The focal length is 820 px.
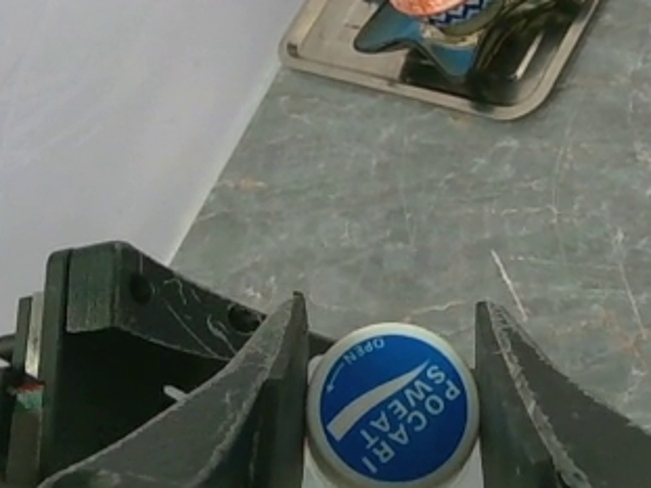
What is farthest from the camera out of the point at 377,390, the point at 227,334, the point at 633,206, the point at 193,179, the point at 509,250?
the point at 193,179

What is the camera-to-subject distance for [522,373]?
0.345ft

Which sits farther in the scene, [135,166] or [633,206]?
[135,166]

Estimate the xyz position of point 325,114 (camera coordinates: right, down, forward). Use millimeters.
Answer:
(1, -130, 815)

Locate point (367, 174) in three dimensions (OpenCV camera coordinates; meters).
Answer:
(0.039, -0.063, 0.745)

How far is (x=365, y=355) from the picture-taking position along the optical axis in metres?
0.136

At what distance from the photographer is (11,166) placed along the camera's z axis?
0.794 metres

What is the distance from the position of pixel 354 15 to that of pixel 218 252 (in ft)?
0.935

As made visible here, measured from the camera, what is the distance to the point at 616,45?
2.099 feet

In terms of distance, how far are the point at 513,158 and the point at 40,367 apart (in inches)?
20.80

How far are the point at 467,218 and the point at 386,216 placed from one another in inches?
3.21

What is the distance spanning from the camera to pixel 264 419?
97 millimetres

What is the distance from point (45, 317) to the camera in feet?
0.610

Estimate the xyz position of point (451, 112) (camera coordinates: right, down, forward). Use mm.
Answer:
(112, -117, 715)

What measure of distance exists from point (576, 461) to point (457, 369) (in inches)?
2.25

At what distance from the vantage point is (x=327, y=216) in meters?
0.751

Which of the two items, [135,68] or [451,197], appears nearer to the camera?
[451,197]

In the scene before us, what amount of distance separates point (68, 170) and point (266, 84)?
0.223m

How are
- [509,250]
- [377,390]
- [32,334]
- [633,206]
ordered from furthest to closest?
[509,250]
[633,206]
[32,334]
[377,390]

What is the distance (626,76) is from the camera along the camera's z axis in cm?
62.2

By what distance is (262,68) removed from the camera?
35.93 inches

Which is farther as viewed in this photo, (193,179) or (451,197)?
(193,179)

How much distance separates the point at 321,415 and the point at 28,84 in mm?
742
